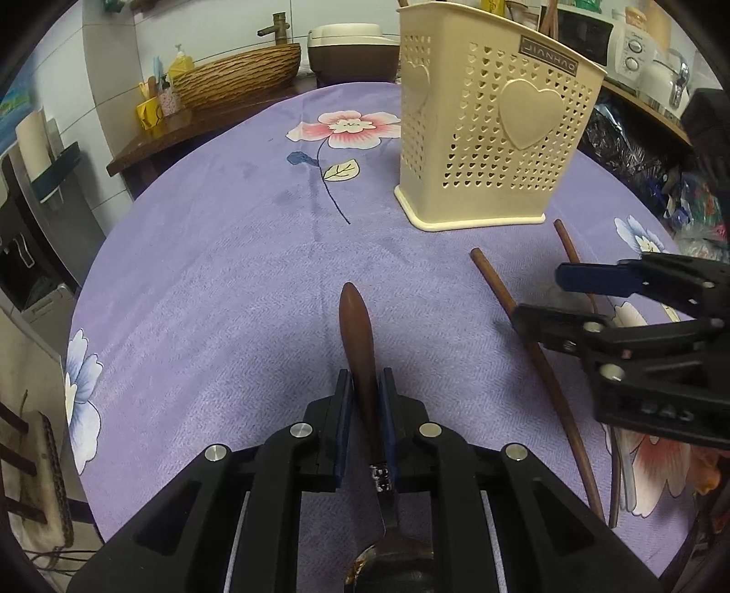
Straight-line distance, pixel 282,321 to the wooden-handled spoon seen at 358,329: 4.3 centimeters.
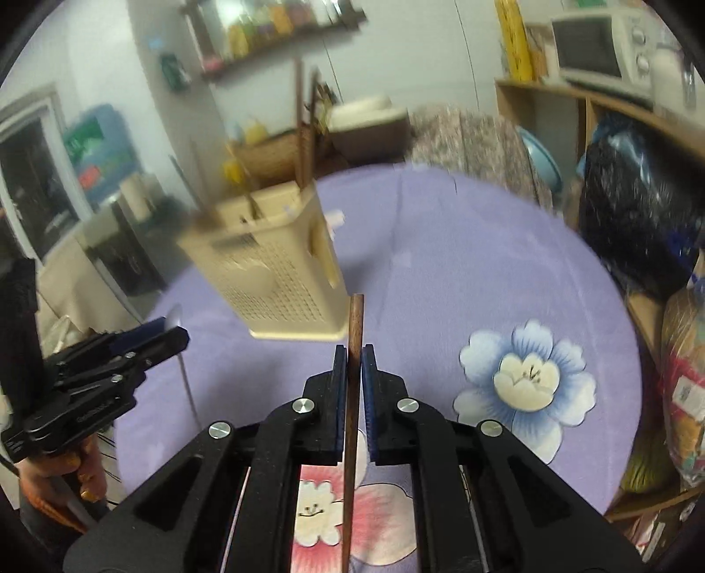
Straight-line distance, pixel 309,131 to pixel 485,121: 66.6 centimeters.
